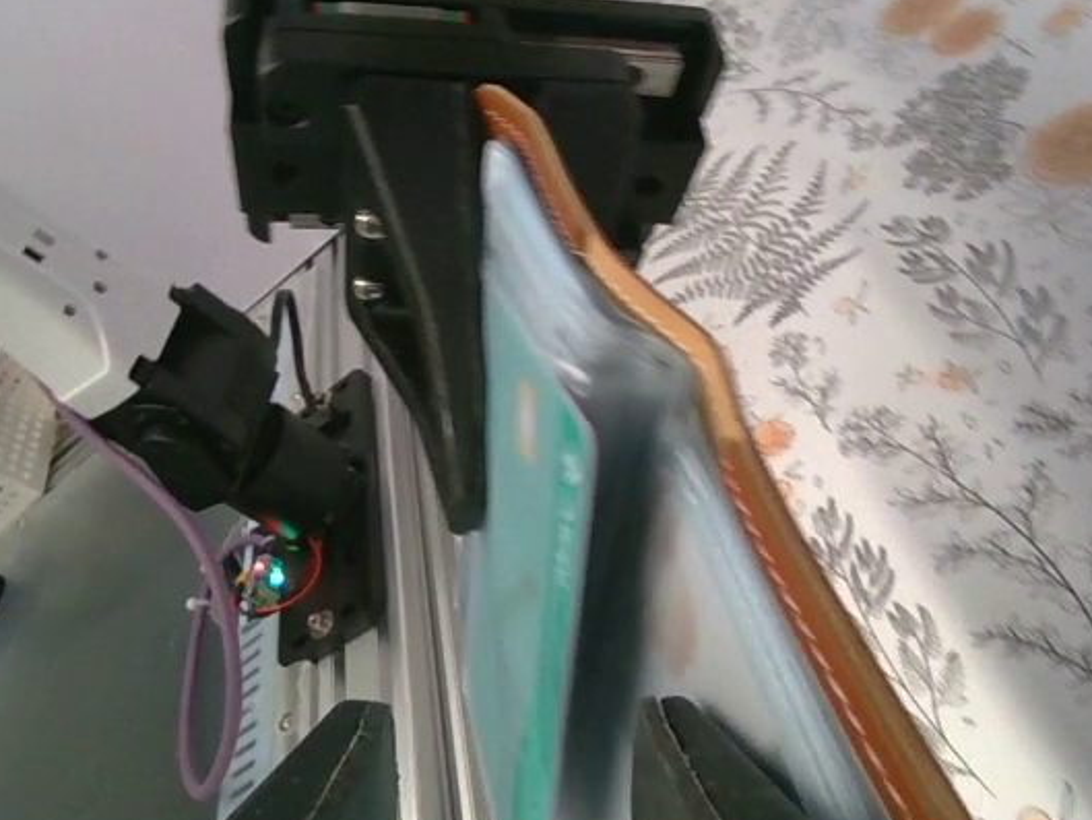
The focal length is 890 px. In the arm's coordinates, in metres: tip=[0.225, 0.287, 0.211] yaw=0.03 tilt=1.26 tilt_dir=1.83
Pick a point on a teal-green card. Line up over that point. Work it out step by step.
Teal-green card: at (535, 587)
Going straight down, the gripper lands: below the picture
Gap right in the picture: about -0.003 m
Gap up in the picture: about 0.025 m
Picture right, in the arm's axes = (cos(yaw), sin(yaw)) = (cos(0.03), sin(0.03)) = (1.000, 0.030)
Picture up, in the arm's axes = (-sin(yaw), cos(yaw)) = (-0.030, 1.000)
Move = gap right * picture right + gap up * picture up = -0.003 * (1.000, 0.030) + 0.025 * (-0.030, 1.000) = (-0.004, 0.025) m
Target = tip + move = (0.225, 0.287) + (-0.004, 0.025) = (0.221, 0.312) m
Length of the move = sqrt((-0.004)^2 + 0.025^2) = 0.025 m
Lined up before moving (within 0.02 m)? 0.025 >= 0.02, so no
